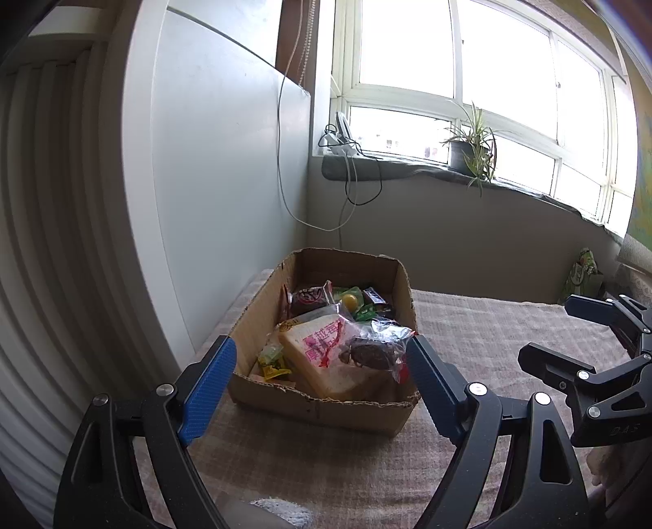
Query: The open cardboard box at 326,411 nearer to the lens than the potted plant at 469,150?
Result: yes
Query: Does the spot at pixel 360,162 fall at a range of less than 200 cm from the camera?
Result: yes
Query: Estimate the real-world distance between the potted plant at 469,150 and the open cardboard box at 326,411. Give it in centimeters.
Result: about 74.9 cm
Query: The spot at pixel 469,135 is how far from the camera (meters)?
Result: about 0.632 m
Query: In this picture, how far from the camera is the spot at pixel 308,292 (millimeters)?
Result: about 324 mm
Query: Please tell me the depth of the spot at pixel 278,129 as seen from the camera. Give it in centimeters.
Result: about 45.3 cm
